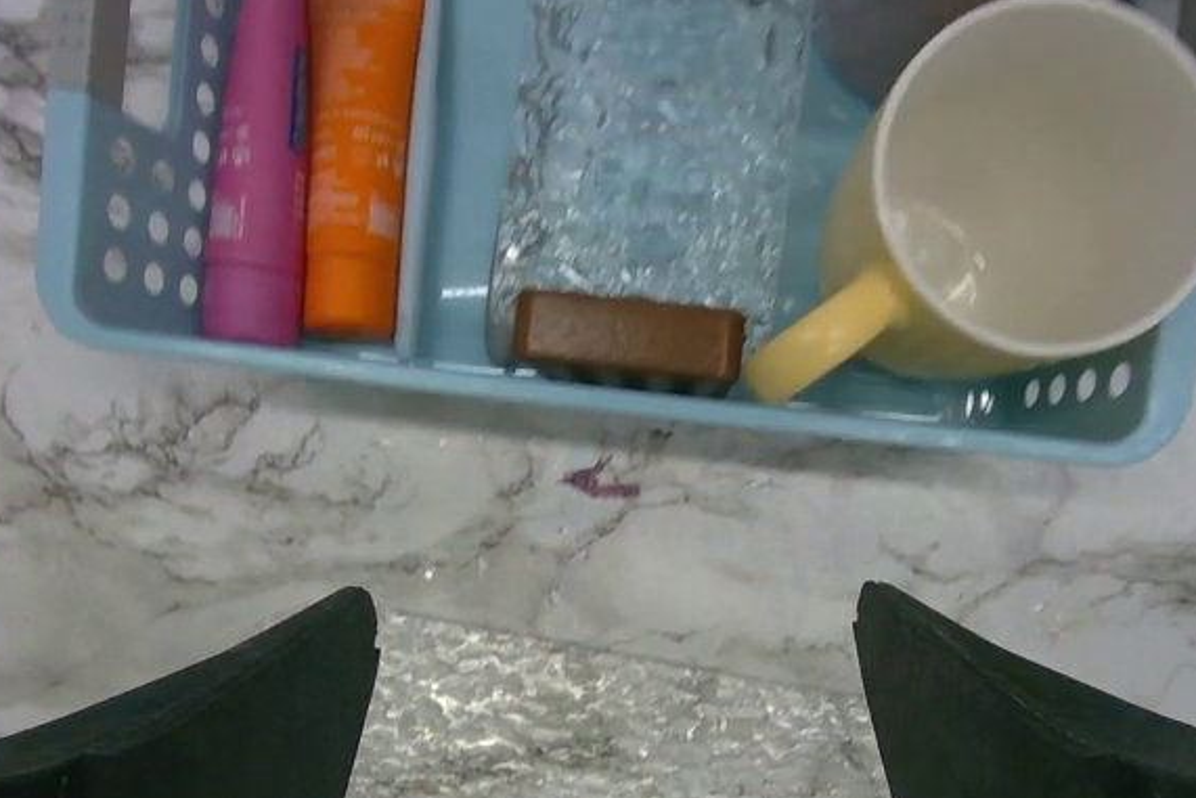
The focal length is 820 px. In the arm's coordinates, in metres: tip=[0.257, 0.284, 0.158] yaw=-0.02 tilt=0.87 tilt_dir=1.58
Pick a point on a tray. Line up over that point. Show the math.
Tray: at (1109, 409)
Going straight down, the gripper lands at: (649, 556)
Gap right in the image ≈ 0.127 m
Gap up in the image ≈ 0.042 m
Image right, in the arm's axes = (cos(yaw), sin(yaw)) = (cos(-0.02), sin(-0.02)) = (1.000, -0.020)
Image up, in the arm's axes = (-sin(yaw), cos(yaw)) = (0.020, 1.000)
Move = gap right × image right + gap up × image up = 0.127 × (1.000, -0.020) + 0.042 × (0.020, 1.000) = (0.128, 0.039) m
New position = tip + move = (0.257, 0.284) + (0.128, 0.039) = (0.385, 0.323) m
Distance to move = √(0.128² + 0.039²) = 0.134 m
Lined up to begin with (within 0.02 m)? 0.134 ≥ 0.02, so no
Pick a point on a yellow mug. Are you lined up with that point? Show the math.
Yellow mug: at (1029, 200)
Going straight down, the gripper lands at: (649, 556)
Gap right in the image ≈ 0.117 m
Gap up in the image ≈ 0.106 m
Image right, in the arm's axes = (cos(yaw), sin(yaw)) = (cos(-0.02), sin(-0.02)) = (1.000, -0.020)
Image up, in the arm's axes = (-sin(yaw), cos(yaw)) = (0.020, 1.000)
Move = gap right × image right + gap up × image up = 0.117 × (1.000, -0.020) + 0.106 × (0.020, 1.000) = (0.119, 0.104) m
New position = tip + move = (0.257, 0.284) + (0.119, 0.104) = (0.376, 0.388) m
Distance to move = √(0.119² + 0.104²) = 0.158 m
Lined up (within 0.02 m)? 0.158 ≥ 0.02, so no
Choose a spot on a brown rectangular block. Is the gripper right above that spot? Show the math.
Brown rectangular block: at (591, 338)
Going straight down, the gripper lands at: (649, 556)
Gap right in the image ≈ -0.009 m
Gap up in the image ≈ 0.061 m
Image right, in the arm's axes = (cos(yaw), sin(yaw)) = (cos(-0.02), sin(-0.02)) = (1.000, -0.020)
Image up, in the arm's axes = (-sin(yaw), cos(yaw)) = (0.020, 1.000)
Move = gap right × image right + gap up × image up = -0.009 × (1.000, -0.020) + 0.061 × (0.020, 1.000) = (-0.008, 0.061) m
New position = tip + move = (0.257, 0.284) + (-0.008, 0.061) = (0.249, 0.345) m
Distance to move = √((-0.008)² + 0.061²) = 0.062 m
Lined up (within 0.02 m)? 0.062 ≥ 0.02, so no
